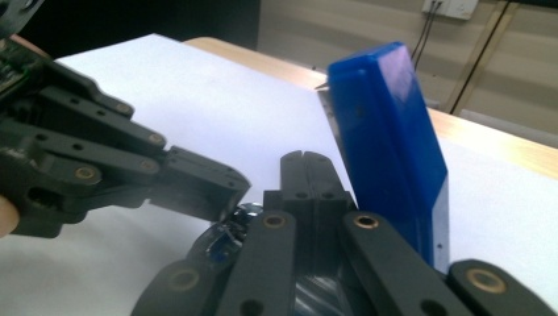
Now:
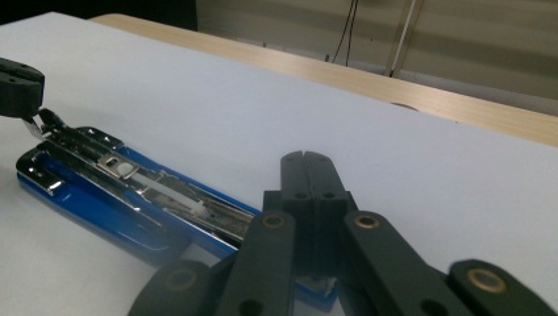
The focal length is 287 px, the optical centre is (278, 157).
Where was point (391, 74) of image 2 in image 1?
[451, 112]
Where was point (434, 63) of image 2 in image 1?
[503, 106]
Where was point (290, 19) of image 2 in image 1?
[349, 47]
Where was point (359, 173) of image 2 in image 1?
out of view
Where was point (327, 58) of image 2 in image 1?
hidden
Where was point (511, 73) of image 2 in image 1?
out of view
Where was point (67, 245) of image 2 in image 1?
out of view
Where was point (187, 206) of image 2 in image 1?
out of view
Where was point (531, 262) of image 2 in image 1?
out of view
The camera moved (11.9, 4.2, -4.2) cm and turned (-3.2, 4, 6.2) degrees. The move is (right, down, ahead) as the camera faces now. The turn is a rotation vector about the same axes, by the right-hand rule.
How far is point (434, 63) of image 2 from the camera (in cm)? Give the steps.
Same point in image 1: (503, 106)
Lens distortion: small
With the camera's turn undone = (503, 106) rotated by (3.2, -4, -6.2) degrees = (468, 70)
Parallax in x = 468 - 434 = 34 px
Pixels from centre = 468 - 278 = 190 px
Depth = (focal length · move right - pixels from centre · move ahead) / parallax = (287 · 11.9 - 190 · (-4.2)) / 34 = (3415.3 - (-798)) / 34 = 4213.3 / 34 = 123.9 cm
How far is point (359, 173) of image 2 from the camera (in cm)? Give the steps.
Same point in image 1: out of view, so can't triangulate
Depth by eye ≈ 20.4 cm
